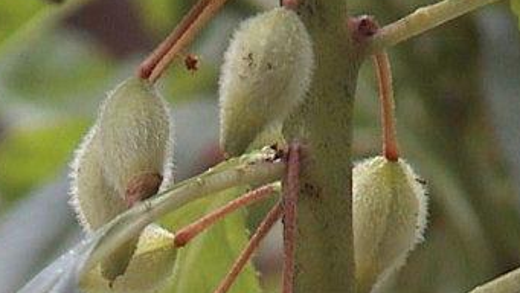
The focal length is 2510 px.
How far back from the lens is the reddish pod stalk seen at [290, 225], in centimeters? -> 28.3
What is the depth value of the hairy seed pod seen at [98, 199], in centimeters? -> 29.3
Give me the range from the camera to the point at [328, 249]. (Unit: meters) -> 0.294
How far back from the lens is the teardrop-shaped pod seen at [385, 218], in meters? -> 0.299
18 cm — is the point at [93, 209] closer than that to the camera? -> no
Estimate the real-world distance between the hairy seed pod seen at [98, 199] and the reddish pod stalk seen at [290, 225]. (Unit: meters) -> 0.025
